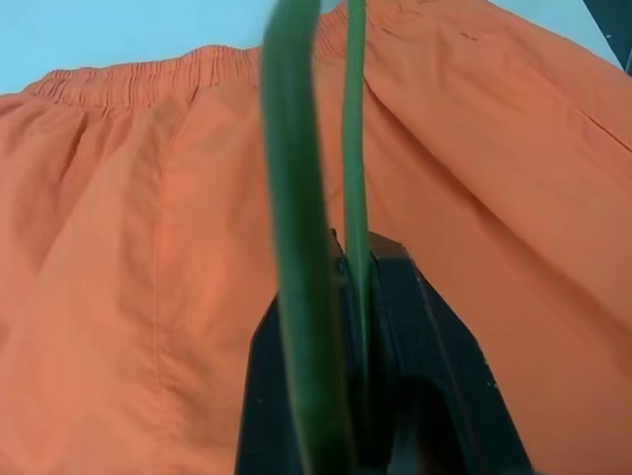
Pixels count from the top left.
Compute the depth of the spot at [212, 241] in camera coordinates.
183 millimetres

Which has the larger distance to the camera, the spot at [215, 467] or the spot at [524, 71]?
the spot at [524, 71]

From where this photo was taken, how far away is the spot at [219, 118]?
210 millimetres

